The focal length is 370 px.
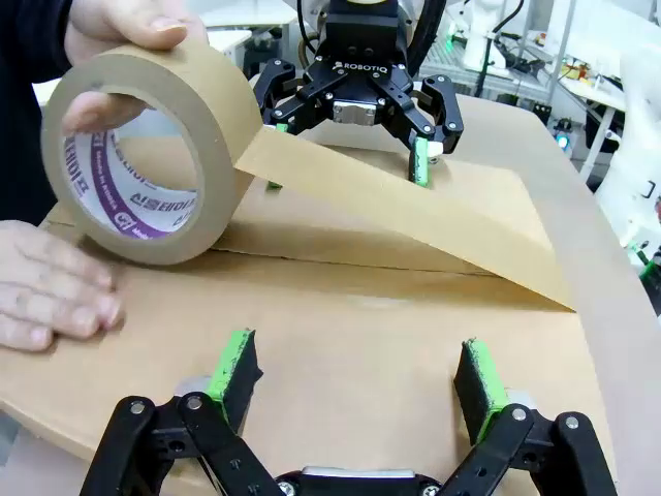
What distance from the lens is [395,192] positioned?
0.18 meters

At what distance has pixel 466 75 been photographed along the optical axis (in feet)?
4.45

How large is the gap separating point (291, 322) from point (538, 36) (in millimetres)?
2600

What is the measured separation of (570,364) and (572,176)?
1.554 feet

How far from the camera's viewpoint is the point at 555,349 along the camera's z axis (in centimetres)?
14.7

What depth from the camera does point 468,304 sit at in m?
0.18

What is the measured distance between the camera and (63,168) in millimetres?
163

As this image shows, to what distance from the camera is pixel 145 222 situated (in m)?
0.19

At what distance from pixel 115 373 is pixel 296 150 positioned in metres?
0.13

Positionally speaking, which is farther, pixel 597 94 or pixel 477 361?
pixel 597 94

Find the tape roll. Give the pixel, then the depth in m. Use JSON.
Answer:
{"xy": [146, 155], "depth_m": 0.268}

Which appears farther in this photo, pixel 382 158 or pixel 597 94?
pixel 597 94

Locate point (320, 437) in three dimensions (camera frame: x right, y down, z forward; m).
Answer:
(-0.003, 0.064, 0.120)

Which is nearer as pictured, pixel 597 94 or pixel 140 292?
pixel 140 292

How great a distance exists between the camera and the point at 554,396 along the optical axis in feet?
0.43

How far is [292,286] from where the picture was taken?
0.19m

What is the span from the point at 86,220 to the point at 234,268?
94 millimetres

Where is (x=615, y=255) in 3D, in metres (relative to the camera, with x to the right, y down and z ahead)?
(0.350, 0.002, 0.368)
